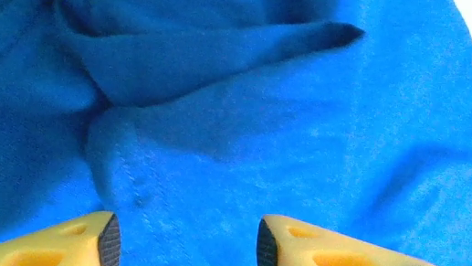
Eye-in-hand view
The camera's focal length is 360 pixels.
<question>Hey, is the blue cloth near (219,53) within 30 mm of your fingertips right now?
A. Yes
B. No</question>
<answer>B. No</answer>
